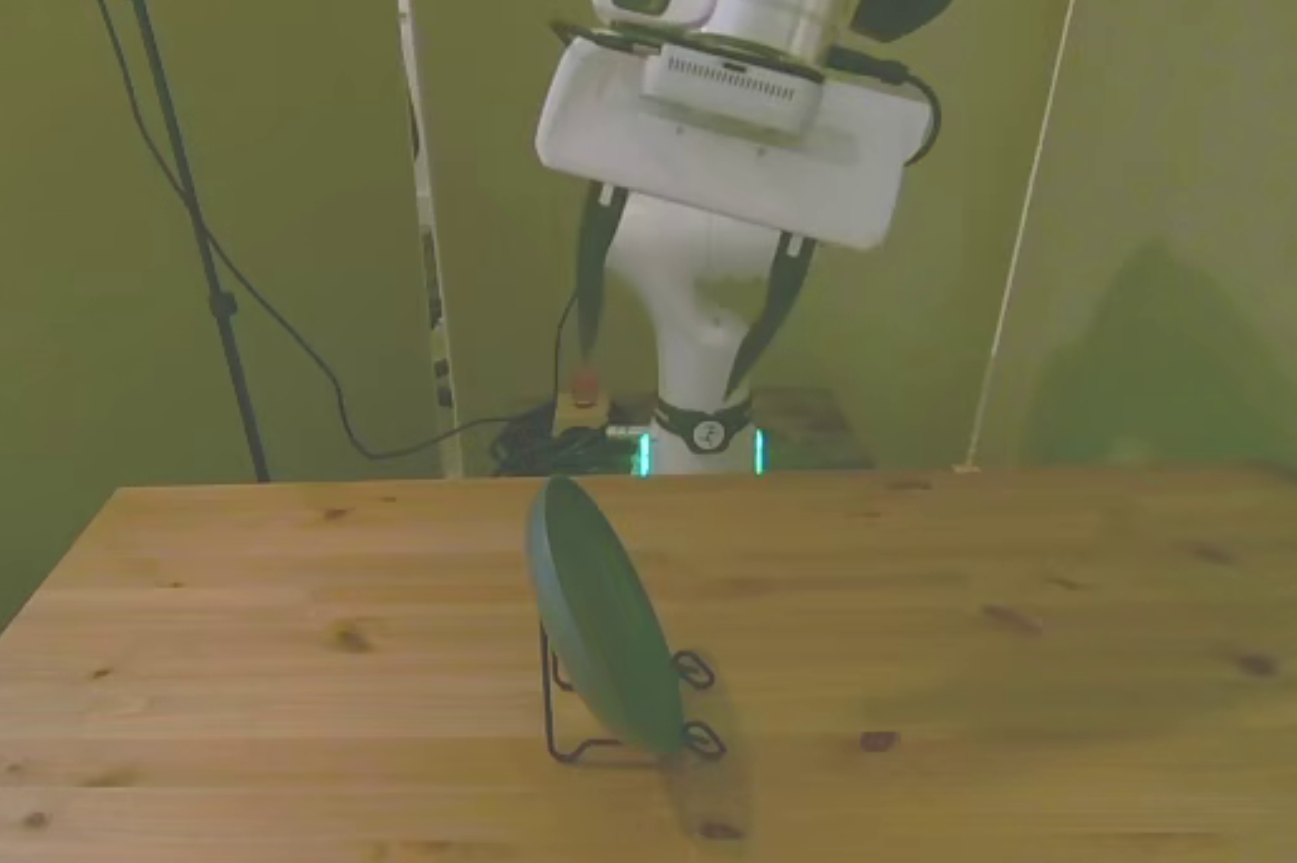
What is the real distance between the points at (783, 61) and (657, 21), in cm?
6.8
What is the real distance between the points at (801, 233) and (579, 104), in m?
0.140
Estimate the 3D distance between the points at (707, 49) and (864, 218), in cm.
12.1
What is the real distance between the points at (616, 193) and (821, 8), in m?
0.135
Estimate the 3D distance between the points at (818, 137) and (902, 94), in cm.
4.8
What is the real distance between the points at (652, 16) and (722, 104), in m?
0.057
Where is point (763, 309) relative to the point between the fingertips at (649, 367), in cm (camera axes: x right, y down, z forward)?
6.1, -2.7, -3.2
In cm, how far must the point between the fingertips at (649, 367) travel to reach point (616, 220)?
8.6
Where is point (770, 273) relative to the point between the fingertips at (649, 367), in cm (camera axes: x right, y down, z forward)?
6.4, -4.5, -3.8
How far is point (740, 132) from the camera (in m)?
0.524
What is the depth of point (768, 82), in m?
0.507
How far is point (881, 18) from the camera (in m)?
0.585
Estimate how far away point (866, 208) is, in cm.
52.2
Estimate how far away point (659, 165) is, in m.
0.536
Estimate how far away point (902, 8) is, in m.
0.575
